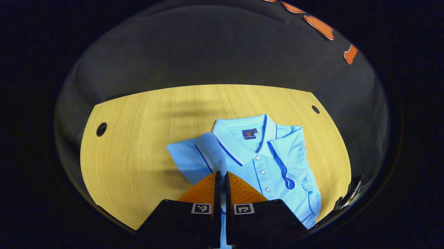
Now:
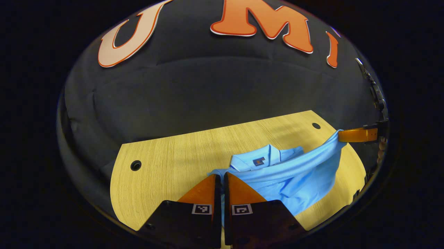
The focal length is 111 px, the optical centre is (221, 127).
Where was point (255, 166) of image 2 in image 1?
[244, 139]
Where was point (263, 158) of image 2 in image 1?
[256, 130]
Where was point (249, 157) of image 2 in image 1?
[237, 125]
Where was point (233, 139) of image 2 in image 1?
[220, 100]
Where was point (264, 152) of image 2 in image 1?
[258, 123]
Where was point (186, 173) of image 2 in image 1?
[152, 138]
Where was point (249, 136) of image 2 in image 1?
[241, 100]
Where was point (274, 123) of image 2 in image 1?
[272, 93]
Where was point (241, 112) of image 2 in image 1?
[237, 69]
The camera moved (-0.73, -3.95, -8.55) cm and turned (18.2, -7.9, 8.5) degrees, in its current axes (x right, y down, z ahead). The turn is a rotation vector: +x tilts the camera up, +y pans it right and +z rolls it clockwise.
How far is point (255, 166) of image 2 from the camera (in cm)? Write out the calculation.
Same point in image 1: (244, 139)
Lens distortion: too large to triangulate
Depth by eye ~ 29.7 cm
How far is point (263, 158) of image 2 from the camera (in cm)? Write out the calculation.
Same point in image 1: (256, 130)
Lens distortion: too large to triangulate
Depth by eye ~ 31.9 cm
